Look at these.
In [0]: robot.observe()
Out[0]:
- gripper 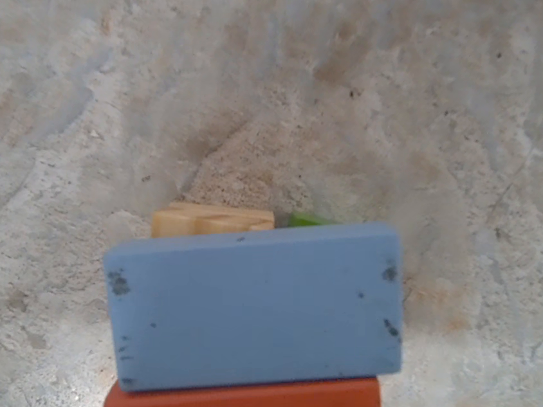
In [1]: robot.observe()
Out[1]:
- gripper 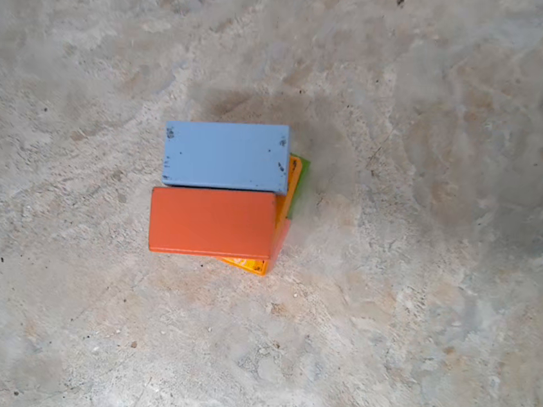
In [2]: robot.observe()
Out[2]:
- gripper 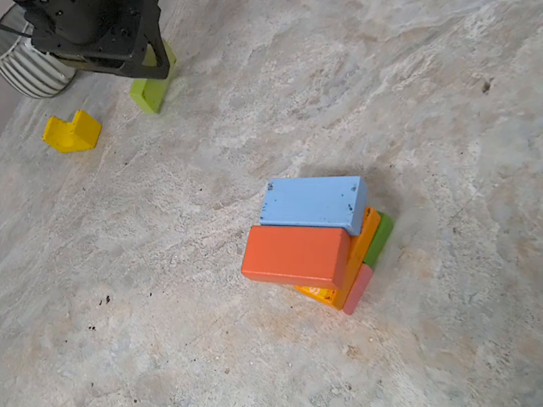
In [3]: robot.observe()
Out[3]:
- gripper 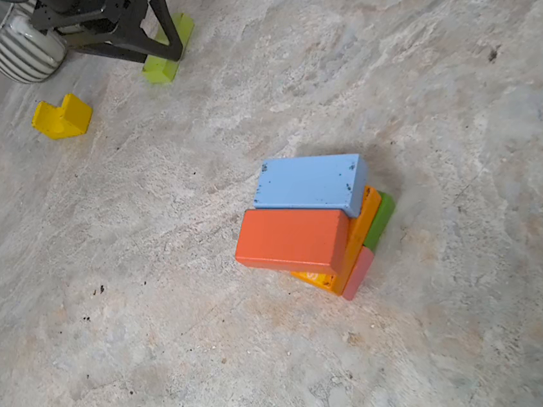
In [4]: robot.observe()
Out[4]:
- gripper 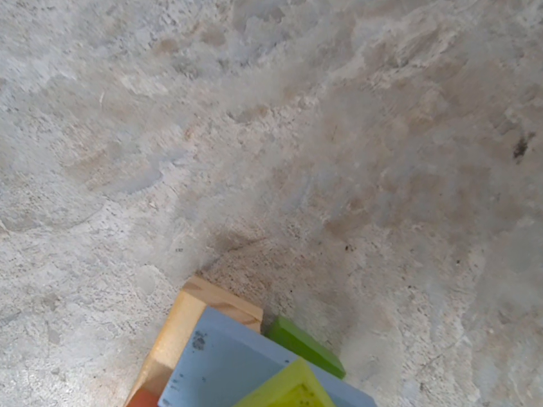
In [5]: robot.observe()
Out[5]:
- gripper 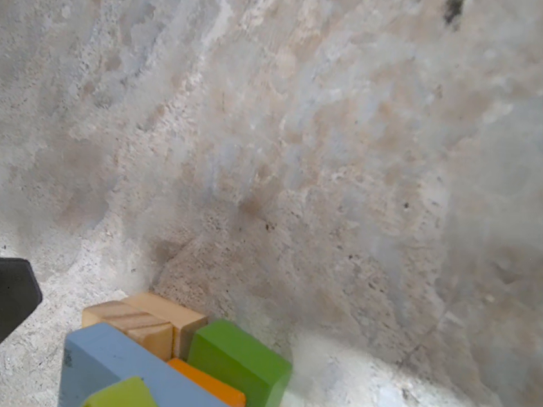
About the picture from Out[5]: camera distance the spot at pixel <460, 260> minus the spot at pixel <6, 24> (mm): -95
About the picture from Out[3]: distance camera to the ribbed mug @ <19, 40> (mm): 484
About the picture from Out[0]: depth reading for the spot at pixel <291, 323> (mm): 89
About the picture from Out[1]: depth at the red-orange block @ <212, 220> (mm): 205
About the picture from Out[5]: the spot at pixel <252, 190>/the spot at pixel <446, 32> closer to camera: spot at pixel <446, 32>
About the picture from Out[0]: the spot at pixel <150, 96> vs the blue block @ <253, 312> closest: blue block @ <253, 312>
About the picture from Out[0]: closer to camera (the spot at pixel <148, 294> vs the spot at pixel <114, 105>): spot at pixel <148, 294>
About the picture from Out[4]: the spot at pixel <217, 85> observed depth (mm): 164
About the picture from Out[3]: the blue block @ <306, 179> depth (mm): 244
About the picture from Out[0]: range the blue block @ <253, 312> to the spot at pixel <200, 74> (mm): 70
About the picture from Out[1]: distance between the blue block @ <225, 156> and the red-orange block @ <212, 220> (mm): 29
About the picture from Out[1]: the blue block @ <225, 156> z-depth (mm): 208
